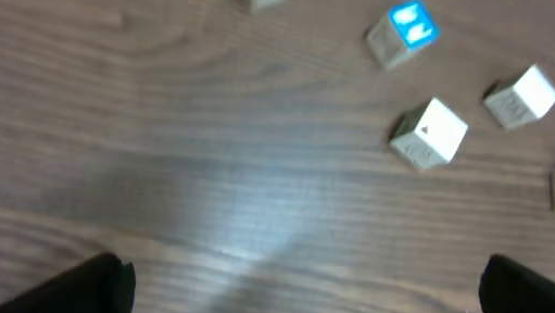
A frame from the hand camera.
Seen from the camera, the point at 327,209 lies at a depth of 21.7 centimeters.
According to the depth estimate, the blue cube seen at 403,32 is 22.6 centimeters from the camera.
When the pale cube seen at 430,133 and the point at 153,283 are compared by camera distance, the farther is the pale cube seen at 430,133.
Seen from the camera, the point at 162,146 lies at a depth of 20.1 centimeters.
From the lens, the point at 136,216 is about 19.0 centimeters away.
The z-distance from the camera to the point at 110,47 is 20.7 centimeters.
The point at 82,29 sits 20.6 centimeters from the camera.
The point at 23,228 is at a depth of 17.6 centimeters.
